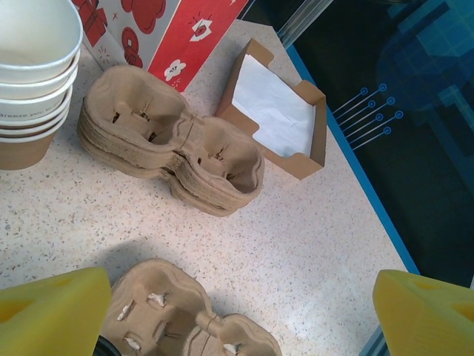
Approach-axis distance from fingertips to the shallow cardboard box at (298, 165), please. Roughly 406 millimeters
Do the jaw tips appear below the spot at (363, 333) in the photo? No
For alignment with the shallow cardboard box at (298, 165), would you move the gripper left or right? Right
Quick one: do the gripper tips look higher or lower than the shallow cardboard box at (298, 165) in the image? Lower
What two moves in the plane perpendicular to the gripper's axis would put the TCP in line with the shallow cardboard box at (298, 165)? 102 millimeters right, then 142 millimeters down
